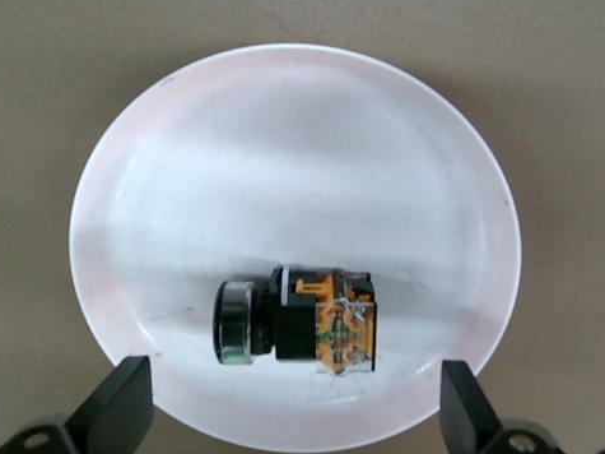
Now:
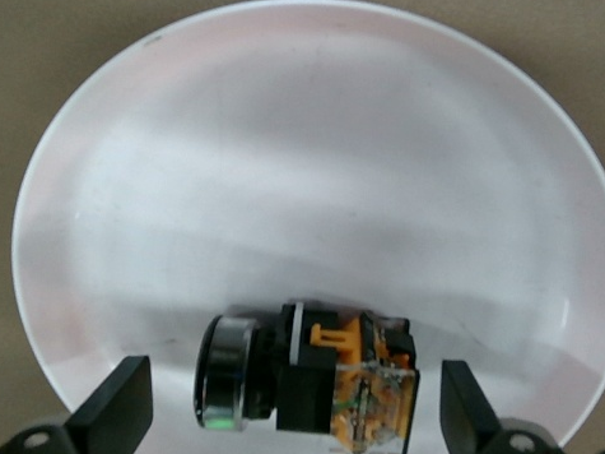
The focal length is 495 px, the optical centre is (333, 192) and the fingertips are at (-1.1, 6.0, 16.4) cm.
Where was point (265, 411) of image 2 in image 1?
[266, 346]
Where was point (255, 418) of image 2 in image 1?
[260, 354]
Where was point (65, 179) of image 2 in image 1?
[104, 187]
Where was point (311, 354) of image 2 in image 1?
[297, 299]
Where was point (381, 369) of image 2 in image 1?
[348, 303]
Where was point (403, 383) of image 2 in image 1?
[365, 312]
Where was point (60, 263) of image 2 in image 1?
[102, 252]
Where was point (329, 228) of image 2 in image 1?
[303, 207]
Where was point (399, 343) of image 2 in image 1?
[362, 287]
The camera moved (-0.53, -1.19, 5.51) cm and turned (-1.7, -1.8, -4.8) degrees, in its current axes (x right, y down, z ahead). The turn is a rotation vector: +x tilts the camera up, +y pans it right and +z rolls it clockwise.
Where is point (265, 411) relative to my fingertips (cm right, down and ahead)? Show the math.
Match in image 1: (266, 346)
Lens distortion: small
With the camera's turn undone = (266, 346) rotated by (1.7, 1.8, 4.8) degrees = (270, 324)
Shift in y = 324 - 411 = -87 px
Pixels from centre = 324 - 192 = 132 px
Depth = (focal length · move down - pixels from centre · move ahead) / shift = (495 · (-1.19) - 132 · 5.51) / (-87) = (-589.05 - 727.32) / (-87) = -1316.37 / (-87) = 15.1 cm
Right of the camera = (x - centre x) · depth / focal length = (265 - 333) · 15.1 / 495 = -2.1 cm
Down from the camera = (y - centre y) · depth / focal length = (411 - 192) · 15.1 / 495 = 6.7 cm
From the fingertips = (right, down, depth) - fingertips = (-2.1, 6.7, 15.1) - (-1.1, 6.0, 16.4) = (-1.0, 0.7, -1.3) cm
Would closing now pinch that exact spot? yes
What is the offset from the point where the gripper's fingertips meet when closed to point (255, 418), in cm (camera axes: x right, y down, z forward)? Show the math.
Match in image 1: (260, 354)
Lens distortion: small
With the camera's turn undone = (260, 354) rotated by (1.7, 1.8, 4.8) degrees = (264, 331)
Shift in y = 331 - 418 = -87 px
Pixels from centre = 331 - 192 = 139 px
Depth = (focal length · move down - pixels from centre · move ahead) / shift = (495 · (-1.19) - 139 · 5.51) / (-87) = (-589.05 - 765.89) / (-87) = -1354.94 / (-87) = 15.6 cm
Right of the camera = (x - centre x) · depth / focal length = (255 - 333) · 15.6 / 495 = -2.5 cm
Down from the camera = (y - centre y) · depth / focal length = (418 - 192) · 15.6 / 495 = 7.1 cm
From the fingertips = (right, down, depth) - fingertips = (-2.5, 7.1, 15.6) - (-1.1, 6.0, 16.4) = (-1.4, 1.1, -0.8) cm
Would closing now pinch that exact spot? maybe
